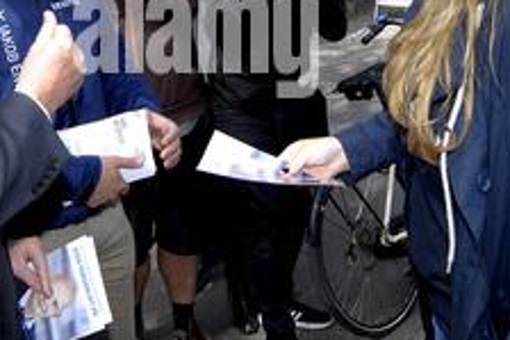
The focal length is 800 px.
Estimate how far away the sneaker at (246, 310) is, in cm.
383.6
